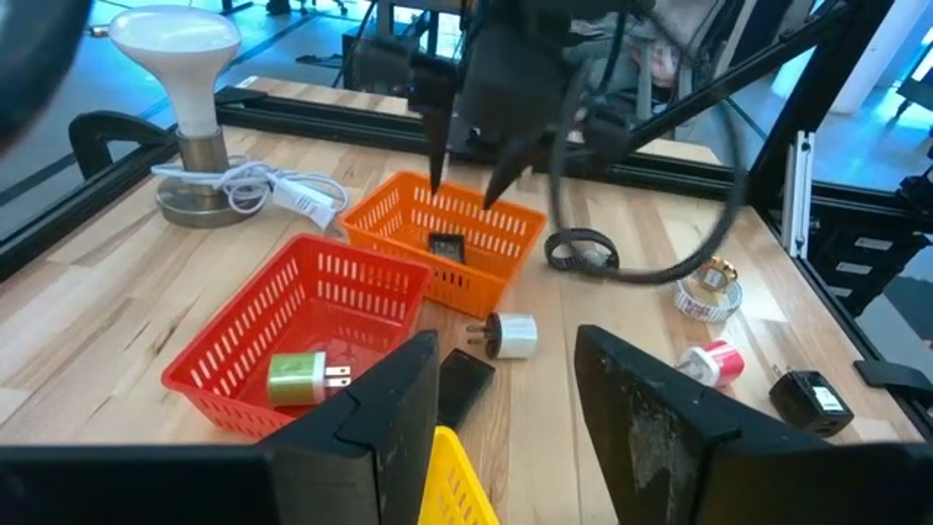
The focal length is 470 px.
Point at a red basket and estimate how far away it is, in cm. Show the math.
Location: (233, 343)
Opposite edges: (213, 423), (382, 255)
Size in the image = √((382 - 213)² + (423 - 255)²) = 238 px
Actual size ≈ 15.5 cm
Distance = focal length · actual size / size in the image = 470 · 15.5 / 238 = 30.6 cm
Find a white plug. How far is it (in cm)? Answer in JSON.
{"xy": [509, 336], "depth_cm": 35.2}
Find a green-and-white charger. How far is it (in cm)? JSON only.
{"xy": [299, 381], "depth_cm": 29.5}
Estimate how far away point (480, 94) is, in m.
0.243
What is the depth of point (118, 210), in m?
0.450
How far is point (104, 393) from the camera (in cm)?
30.4
